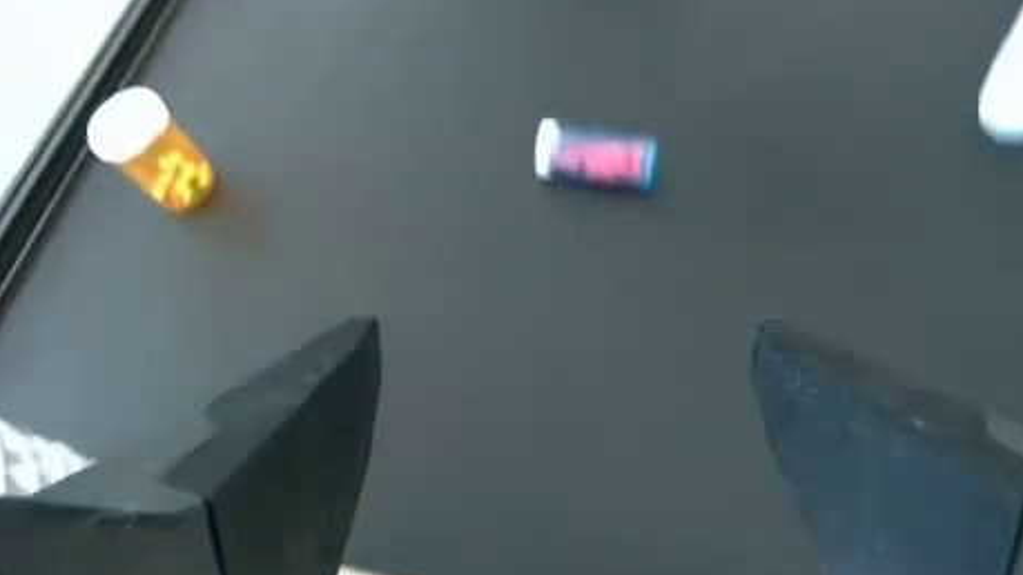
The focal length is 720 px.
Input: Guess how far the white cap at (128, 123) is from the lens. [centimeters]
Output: approx. 41.0 centimeters
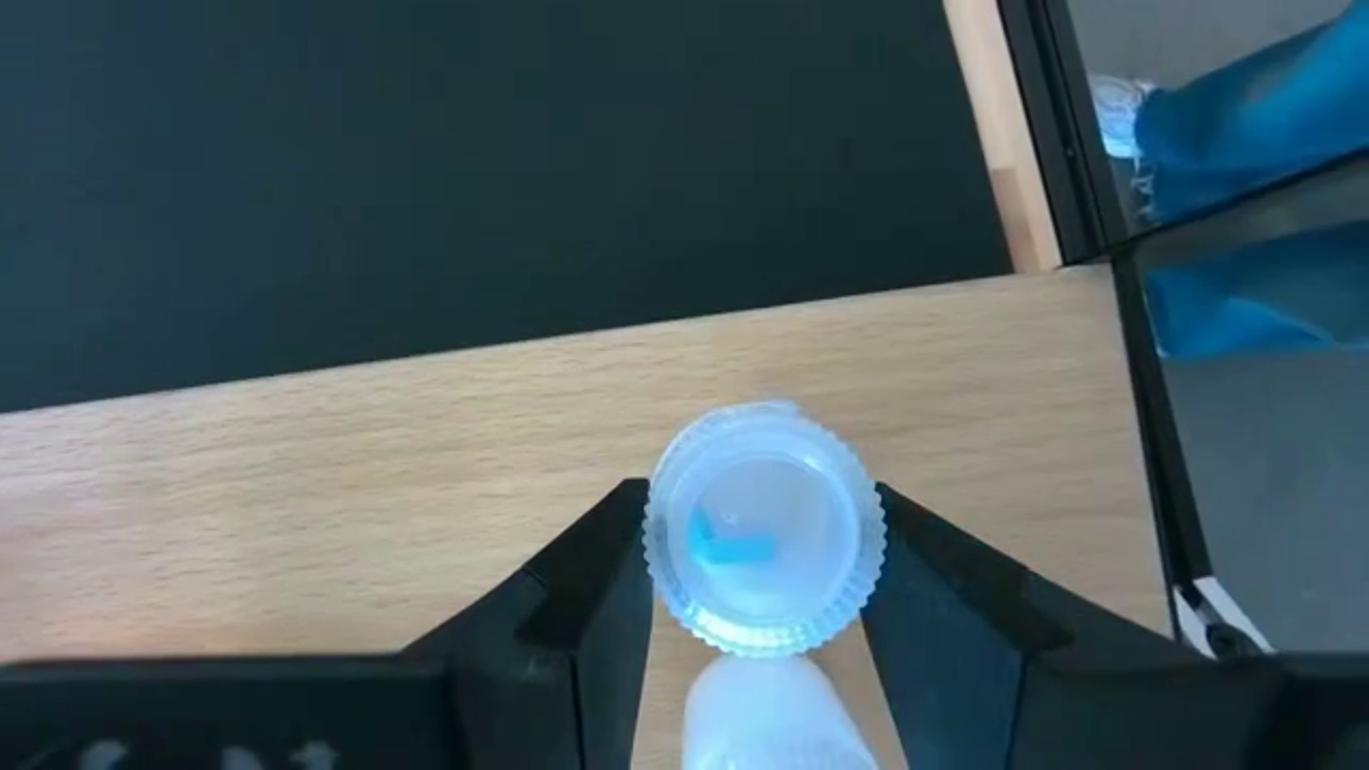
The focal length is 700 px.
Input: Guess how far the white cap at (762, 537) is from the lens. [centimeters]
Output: approx. 9.0 centimeters
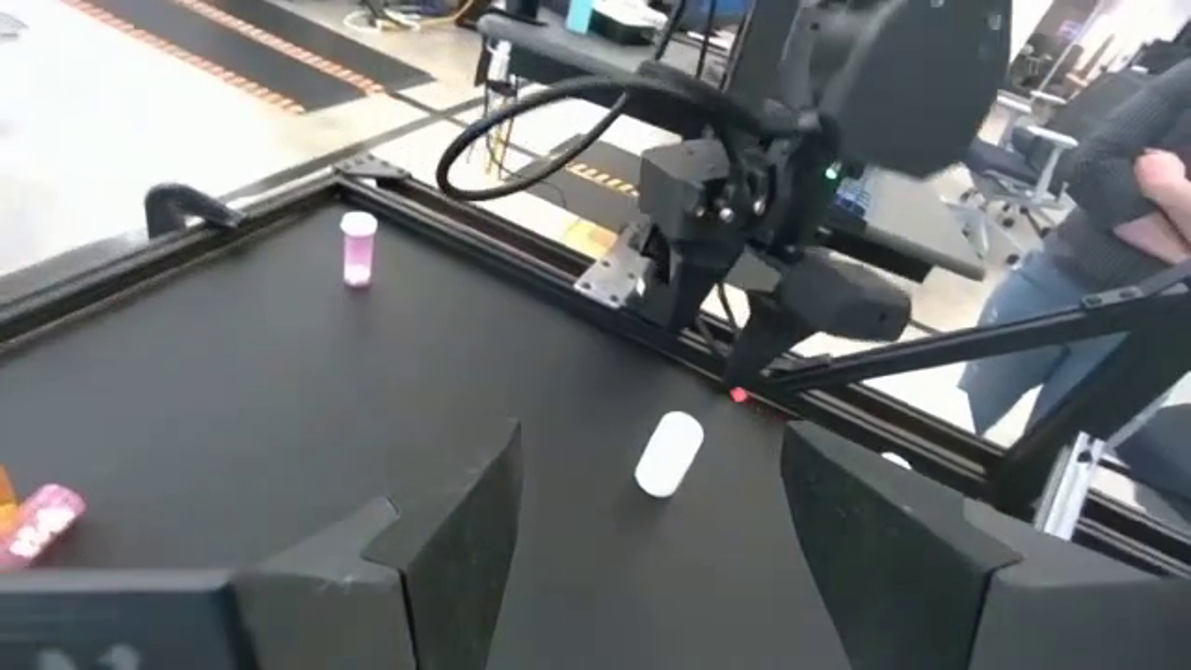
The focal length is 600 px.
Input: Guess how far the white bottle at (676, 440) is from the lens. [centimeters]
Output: approx. 41.9 centimeters
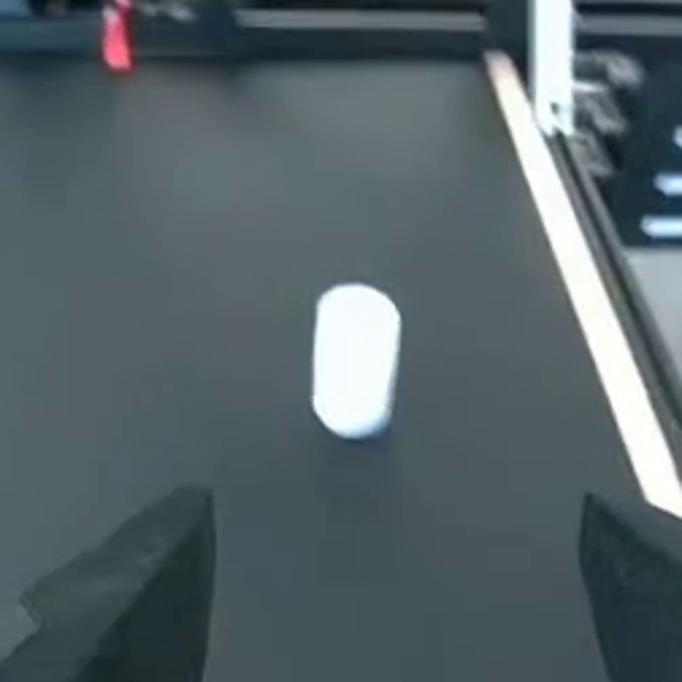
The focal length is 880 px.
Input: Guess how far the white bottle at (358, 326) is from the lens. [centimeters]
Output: approx. 35.3 centimeters
